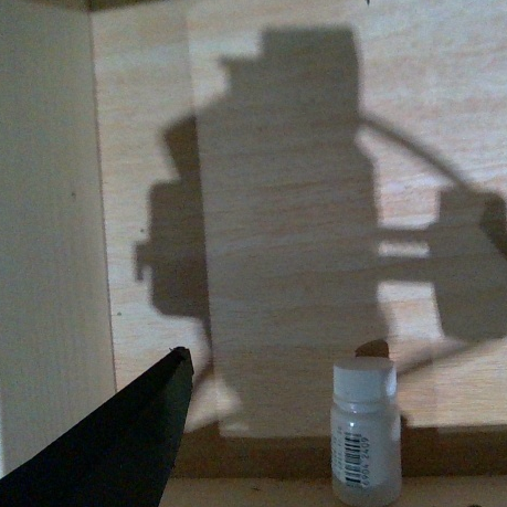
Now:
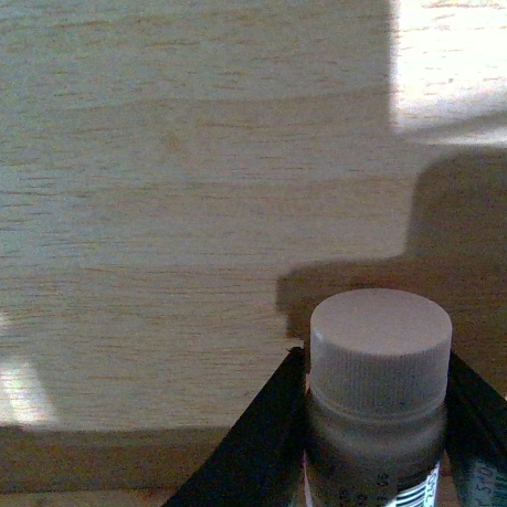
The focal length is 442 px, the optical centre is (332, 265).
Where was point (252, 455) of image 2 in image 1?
on the gripper
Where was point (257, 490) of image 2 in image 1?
on the gripper
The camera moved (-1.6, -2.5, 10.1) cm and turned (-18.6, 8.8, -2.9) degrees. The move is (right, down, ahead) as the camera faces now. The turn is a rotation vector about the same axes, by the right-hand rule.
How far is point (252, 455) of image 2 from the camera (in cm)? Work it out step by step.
Match in image 1: it moves with the camera, so can't triangulate
Depth by eye ≈ 6.7 cm
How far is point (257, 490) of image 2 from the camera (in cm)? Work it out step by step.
Match in image 1: it moves with the camera, so can't triangulate
Depth by eye ≈ 6.2 cm
